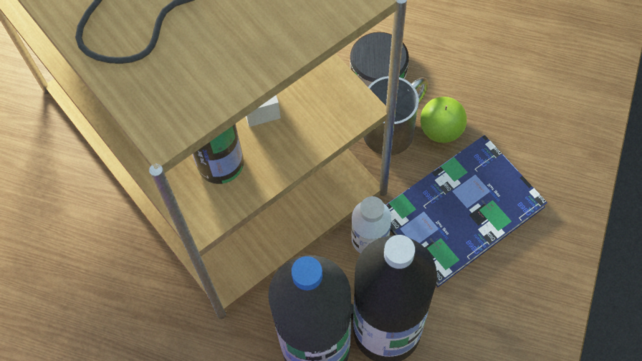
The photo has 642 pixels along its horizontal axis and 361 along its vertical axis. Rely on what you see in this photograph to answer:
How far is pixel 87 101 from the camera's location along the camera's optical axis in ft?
3.52

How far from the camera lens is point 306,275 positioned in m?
0.90

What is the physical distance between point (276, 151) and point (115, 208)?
1.109 ft

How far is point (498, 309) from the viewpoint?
1202mm

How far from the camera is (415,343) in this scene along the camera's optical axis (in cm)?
114.1

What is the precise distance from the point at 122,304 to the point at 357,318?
33.9cm

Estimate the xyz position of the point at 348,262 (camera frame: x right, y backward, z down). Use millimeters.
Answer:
(37, -1233, 110)

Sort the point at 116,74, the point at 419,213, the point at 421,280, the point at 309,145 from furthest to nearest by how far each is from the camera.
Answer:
the point at 419,213, the point at 309,145, the point at 421,280, the point at 116,74

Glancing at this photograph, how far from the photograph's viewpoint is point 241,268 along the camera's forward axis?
1.22 m

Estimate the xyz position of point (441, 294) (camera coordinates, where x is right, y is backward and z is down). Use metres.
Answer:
(0.159, -1.212, 0.150)

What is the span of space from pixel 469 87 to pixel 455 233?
9.31 inches

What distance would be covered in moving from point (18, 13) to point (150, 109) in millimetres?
406

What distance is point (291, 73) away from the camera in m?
0.83

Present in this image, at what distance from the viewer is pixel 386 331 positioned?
1035 millimetres

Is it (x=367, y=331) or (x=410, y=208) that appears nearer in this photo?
(x=367, y=331)

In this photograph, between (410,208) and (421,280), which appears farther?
(410,208)

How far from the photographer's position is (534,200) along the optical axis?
124.5 cm

